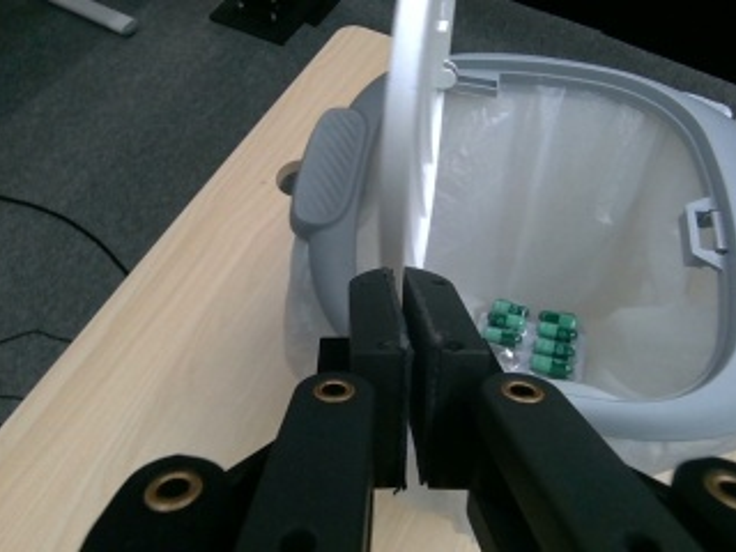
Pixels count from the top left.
range to the surface at (x=162, y=33)	64.7 in
farther from lens, the surface at (x=28, y=500) or the surface at (x=670, y=120)	the surface at (x=28, y=500)
the surface at (x=537, y=320) depth (from camera)	11.3 in
